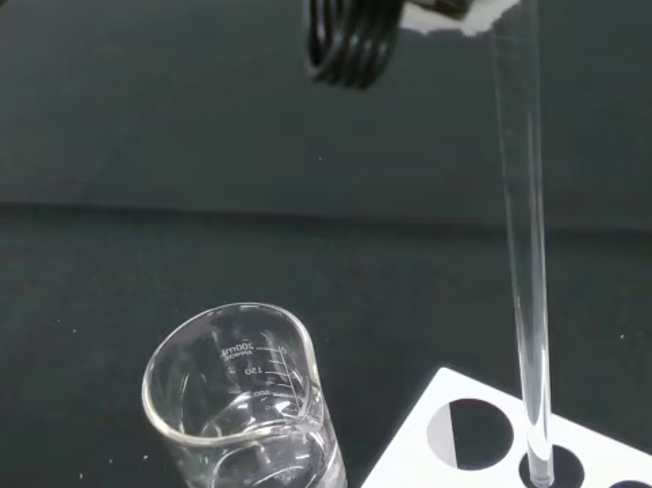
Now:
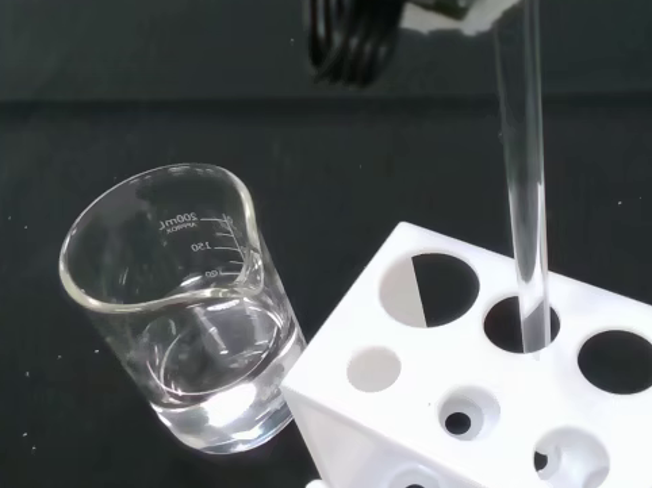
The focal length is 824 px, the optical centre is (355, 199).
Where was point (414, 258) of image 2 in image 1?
[452, 402]
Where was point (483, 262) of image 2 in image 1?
[513, 410]
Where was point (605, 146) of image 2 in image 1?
[609, 280]
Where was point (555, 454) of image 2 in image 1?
out of view
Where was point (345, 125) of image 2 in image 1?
[371, 244]
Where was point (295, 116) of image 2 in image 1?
[325, 234]
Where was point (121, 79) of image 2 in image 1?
[161, 187]
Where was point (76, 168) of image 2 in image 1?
[121, 274]
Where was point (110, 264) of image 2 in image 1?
[178, 389]
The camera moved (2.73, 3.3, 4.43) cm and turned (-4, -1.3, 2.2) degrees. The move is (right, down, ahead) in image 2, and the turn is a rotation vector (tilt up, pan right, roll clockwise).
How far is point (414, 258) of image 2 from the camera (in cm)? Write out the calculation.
In image 1: (452, 402)
Lens distortion: small
With the camera's turn undone = (452, 402) rotated by (4, 1.3, -2.2) degrees = (476, 338)
Shift in y = 338 − 258 = 80 px
Pixels from centre = 338 − 199 = 139 px
Depth = (focal length × move down − pixels from centre × move ahead) / shift = (824 × 3.3 − 139 × 4.43) / 80 = (2719.2 − 615.77) / 80 = 2103.43 / 80 = 26.3 cm
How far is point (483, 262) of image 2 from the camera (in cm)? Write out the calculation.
In image 1: (513, 410)
Lens distortion: small
With the camera's turn undone = (513, 410) rotated by (4, 1.3, -2.2) degrees = (537, 344)
Shift in y = 344 − 262 = 82 px
Pixels from centre = 344 − 199 = 145 px
Depth = (focal length × move down − pixels from centre × move ahead) / shift = (824 × 3.3 − 145 × 4.43) / 82 = (2719.2 − 642.35) / 82 = 2076.85 / 82 = 25.3 cm
